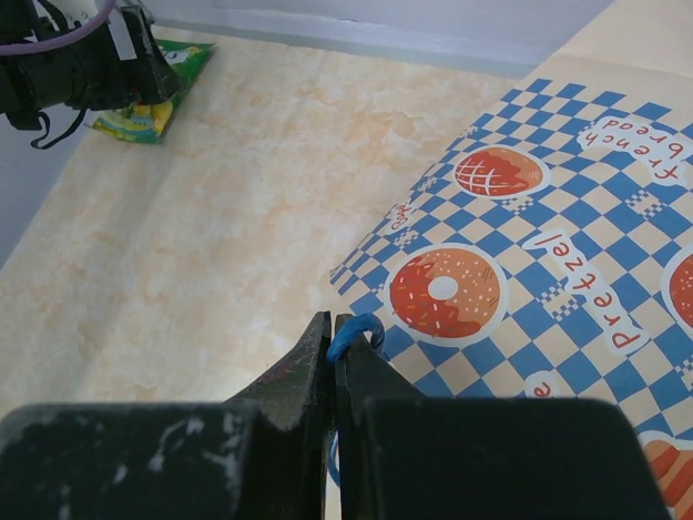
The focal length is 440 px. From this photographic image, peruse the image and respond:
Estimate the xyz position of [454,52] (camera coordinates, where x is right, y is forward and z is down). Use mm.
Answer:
(120, 482, -231)

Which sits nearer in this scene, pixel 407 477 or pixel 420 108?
pixel 407 477

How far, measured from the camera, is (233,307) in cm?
46.1

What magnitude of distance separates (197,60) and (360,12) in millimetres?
227

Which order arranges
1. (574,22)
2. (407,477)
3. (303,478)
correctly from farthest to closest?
(574,22) > (303,478) > (407,477)

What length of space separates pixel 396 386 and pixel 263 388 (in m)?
0.025

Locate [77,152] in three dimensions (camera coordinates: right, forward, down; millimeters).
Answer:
(-392, 626, -156)

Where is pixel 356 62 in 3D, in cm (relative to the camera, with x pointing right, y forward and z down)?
(1.2, 51.7, -23.5)

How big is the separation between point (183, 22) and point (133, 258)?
1.253 ft

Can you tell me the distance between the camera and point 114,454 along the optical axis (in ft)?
0.102

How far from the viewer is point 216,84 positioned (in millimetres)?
580

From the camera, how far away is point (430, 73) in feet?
1.570

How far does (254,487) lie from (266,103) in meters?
0.559

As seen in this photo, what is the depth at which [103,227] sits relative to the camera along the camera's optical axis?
1.835 ft

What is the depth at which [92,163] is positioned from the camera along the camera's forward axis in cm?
60.7

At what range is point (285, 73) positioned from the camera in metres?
0.546

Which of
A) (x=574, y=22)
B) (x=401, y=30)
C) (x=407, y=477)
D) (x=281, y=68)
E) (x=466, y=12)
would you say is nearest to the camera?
(x=407, y=477)

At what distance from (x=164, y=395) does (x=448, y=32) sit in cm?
49.9

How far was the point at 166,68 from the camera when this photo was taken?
1.694 feet

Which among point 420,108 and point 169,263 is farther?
point 169,263

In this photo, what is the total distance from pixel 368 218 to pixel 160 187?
11.22 inches

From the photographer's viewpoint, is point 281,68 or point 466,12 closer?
point 466,12

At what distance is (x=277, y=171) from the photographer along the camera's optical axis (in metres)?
0.500
